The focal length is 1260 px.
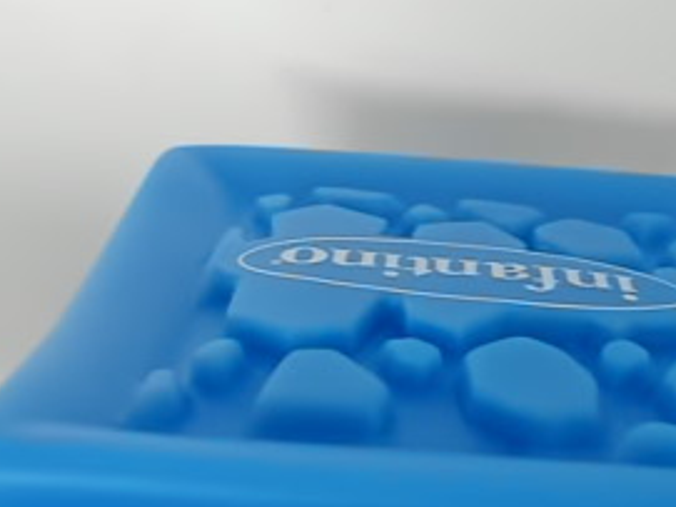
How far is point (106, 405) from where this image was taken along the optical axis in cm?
7.9

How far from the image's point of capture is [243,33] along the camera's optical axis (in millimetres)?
136

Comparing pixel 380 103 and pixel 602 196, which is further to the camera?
pixel 380 103

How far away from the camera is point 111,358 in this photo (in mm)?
84

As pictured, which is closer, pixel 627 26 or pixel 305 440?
pixel 305 440

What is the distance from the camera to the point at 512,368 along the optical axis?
0.081m

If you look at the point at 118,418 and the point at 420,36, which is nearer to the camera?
the point at 118,418

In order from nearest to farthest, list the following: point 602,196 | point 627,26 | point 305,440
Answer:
point 305,440
point 602,196
point 627,26

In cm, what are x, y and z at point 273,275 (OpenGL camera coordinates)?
(-0.5, -0.2, -9.1)

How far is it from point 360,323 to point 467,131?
0.057 m

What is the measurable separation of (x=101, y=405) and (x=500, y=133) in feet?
0.231

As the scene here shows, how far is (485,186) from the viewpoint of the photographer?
0.359 ft

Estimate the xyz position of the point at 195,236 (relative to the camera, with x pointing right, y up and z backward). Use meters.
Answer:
(-0.011, 0.001, -0.100)

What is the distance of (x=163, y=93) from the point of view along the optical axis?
14.0 centimetres

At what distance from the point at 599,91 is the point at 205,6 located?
0.044 meters

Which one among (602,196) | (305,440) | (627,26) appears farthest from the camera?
(627,26)

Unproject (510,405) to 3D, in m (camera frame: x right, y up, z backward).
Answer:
(0.010, -0.009, -0.077)

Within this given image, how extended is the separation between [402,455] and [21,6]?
8.3 centimetres

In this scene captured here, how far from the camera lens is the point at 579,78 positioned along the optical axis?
13.5 cm

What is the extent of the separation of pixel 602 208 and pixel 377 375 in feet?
0.112

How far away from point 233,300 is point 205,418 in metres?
0.011

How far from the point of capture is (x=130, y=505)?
0.238 ft

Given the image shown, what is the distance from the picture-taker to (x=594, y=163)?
5.43 inches
